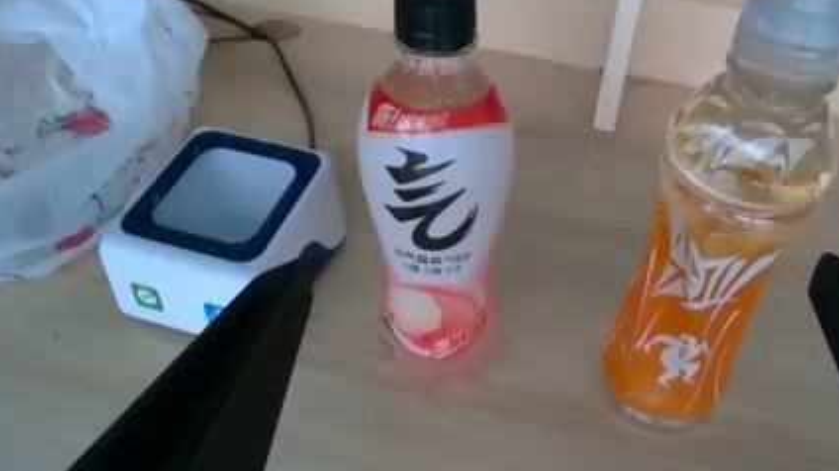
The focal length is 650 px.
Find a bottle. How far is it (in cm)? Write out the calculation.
Position in the image: (746, 159)
Edges: (664, 152), (803, 223)
Apparent size = √((803 − 664)² + (223 − 152)²) = 156 px
True size ≈ 5.9 cm
Depth = focal length × true size / apparent size = 650 × 5.9 / 156 = 24.6 cm
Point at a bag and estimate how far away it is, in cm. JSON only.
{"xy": [48, 50], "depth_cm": 52.9}
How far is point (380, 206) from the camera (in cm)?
27.1
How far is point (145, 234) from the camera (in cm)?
35.6
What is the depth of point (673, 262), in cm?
27.6
